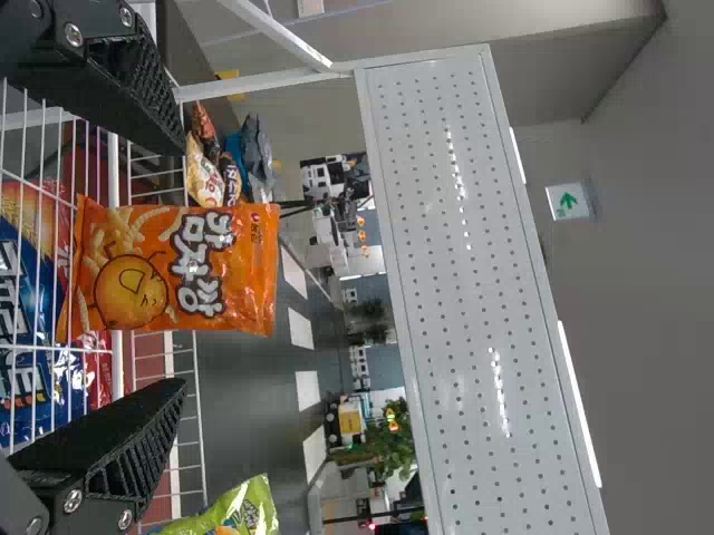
[INFO] camera depth of the spot at (x=511, y=441): 49.0cm.
[INFO] estimated depth of the spot at (x=450, y=184): 56.9cm.
[INFO] depth at the spot at (x=630, y=166): 220.2cm.
[INFO] the spot at (x=464, y=126) z distance from camera: 58.6cm.
[INFO] front-most of the spot at (x=346, y=508), the spot at (x=669, y=319): The spot at (x=669, y=319).
[INFO] sensor-to-spot at (x=86, y=511) distance: 9.7cm.
